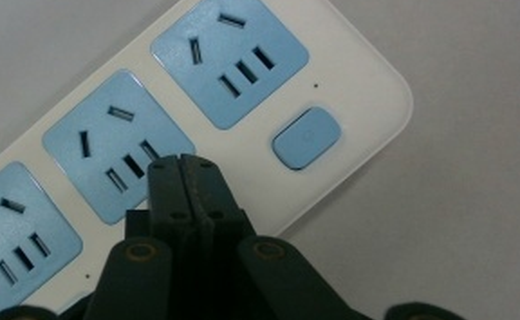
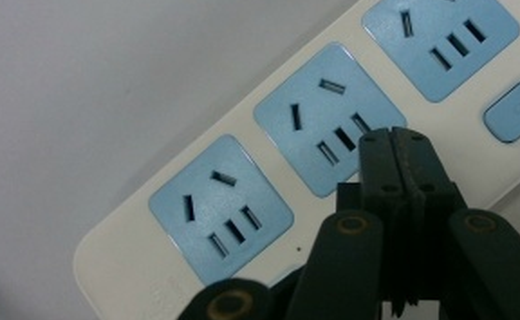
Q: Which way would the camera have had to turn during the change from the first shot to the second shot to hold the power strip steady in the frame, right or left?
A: right
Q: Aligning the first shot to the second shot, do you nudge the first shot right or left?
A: right
